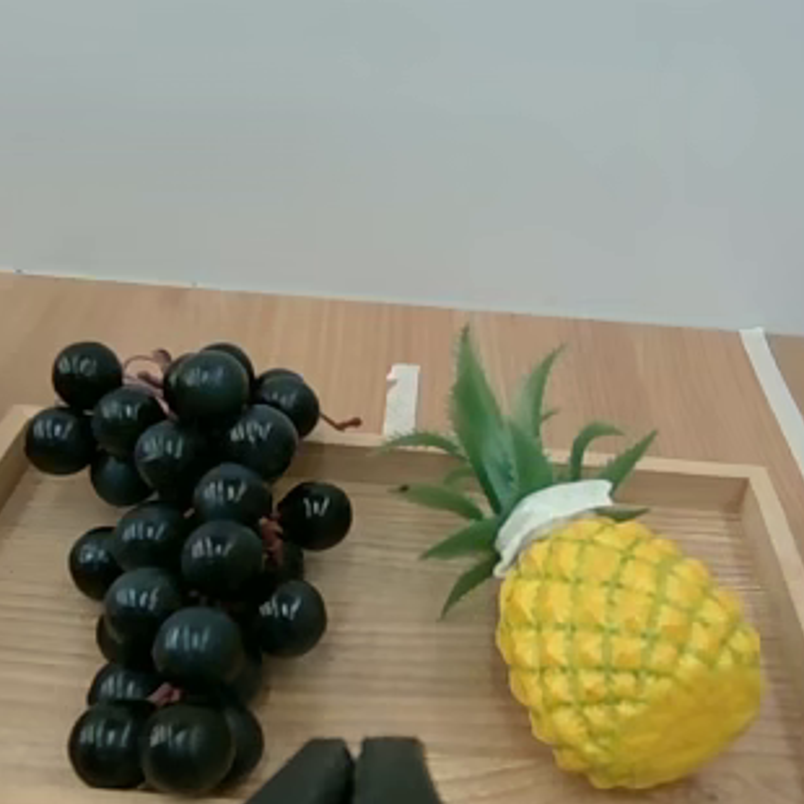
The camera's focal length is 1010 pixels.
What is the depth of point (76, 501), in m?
0.326
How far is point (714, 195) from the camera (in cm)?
44.7
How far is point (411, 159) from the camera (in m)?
0.437
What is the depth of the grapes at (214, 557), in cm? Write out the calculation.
Actual span ≈ 7.4 cm
Edge pixels: (71, 578), (341, 540)
Apparent span = √((341 - 71)² + (578 - 540)²) = 273 px
Distance = focal length · actual span / apparent span = 1010 · 7.4 / 273 = 27.4 cm
